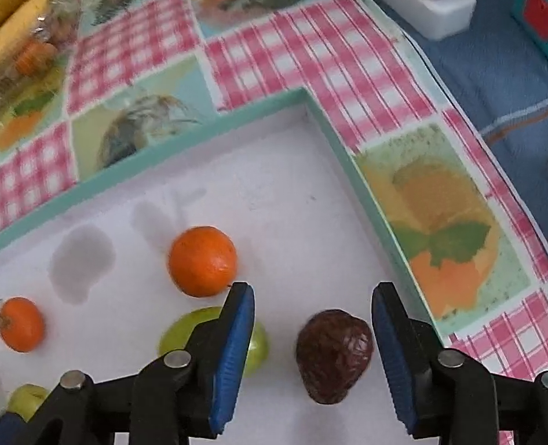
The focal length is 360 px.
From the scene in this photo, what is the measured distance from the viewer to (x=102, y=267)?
0.204 metres

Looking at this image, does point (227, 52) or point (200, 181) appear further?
point (227, 52)

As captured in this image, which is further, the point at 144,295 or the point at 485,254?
the point at 144,295

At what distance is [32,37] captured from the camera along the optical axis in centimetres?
24.7

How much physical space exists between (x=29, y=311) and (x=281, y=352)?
0.161 meters

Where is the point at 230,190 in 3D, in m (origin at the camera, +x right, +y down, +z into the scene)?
(-0.025, -0.018, 0.204)

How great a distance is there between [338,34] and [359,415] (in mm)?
238

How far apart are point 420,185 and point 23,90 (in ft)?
1.236

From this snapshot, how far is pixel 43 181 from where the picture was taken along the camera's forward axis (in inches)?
9.30

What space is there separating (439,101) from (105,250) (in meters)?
0.232

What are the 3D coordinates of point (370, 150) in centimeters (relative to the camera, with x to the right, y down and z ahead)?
(5.6, -4.1, 19.8)

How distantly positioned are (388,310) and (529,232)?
132 millimetres

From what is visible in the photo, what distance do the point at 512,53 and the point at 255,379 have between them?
281mm

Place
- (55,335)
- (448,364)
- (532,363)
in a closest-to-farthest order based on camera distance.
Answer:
(448,364) → (532,363) → (55,335)

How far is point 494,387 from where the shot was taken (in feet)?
0.201

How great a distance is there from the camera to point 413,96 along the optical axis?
0.668 feet

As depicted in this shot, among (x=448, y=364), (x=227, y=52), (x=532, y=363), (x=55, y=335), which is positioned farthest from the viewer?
(x=227, y=52)

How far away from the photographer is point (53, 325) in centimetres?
19.8

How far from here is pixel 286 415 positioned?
160 millimetres

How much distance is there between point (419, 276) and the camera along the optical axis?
0.172 m

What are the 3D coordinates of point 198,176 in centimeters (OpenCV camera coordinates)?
(-4.5, -2.7, 21.1)

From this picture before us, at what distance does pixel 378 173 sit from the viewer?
19.3 cm

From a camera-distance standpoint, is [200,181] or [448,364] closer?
[448,364]
